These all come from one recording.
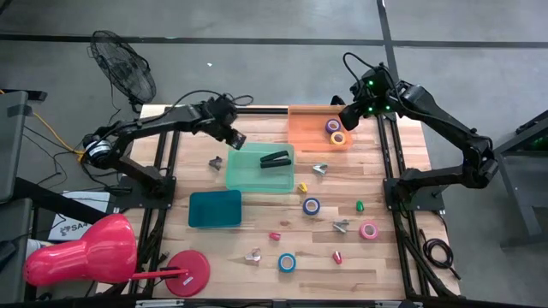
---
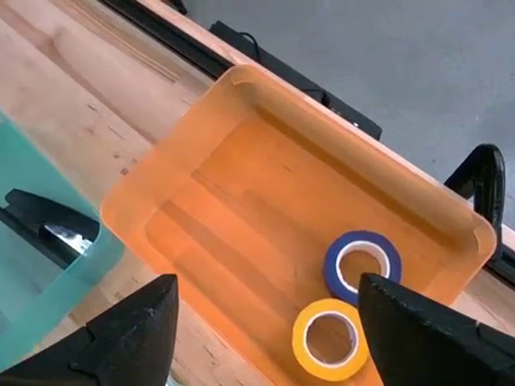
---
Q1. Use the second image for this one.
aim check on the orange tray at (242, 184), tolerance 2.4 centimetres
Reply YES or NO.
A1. NO

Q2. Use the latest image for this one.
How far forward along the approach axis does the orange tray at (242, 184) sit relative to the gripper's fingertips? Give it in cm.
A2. about 28 centimetres

